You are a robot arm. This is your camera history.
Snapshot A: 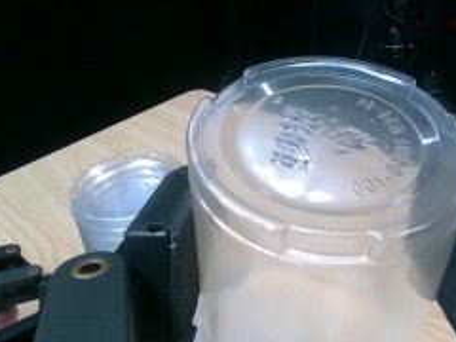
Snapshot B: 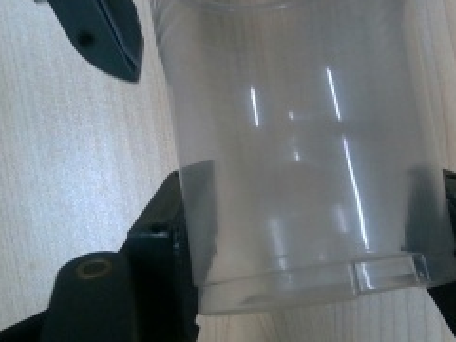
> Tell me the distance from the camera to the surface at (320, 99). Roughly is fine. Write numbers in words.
Seven centimetres.
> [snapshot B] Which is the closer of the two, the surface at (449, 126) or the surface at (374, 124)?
The surface at (374, 124).
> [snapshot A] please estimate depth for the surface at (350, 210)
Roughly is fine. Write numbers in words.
Seven centimetres.
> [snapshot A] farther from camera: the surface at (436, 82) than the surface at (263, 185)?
Yes.
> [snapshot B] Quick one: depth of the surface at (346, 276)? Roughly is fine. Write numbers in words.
Seven centimetres.
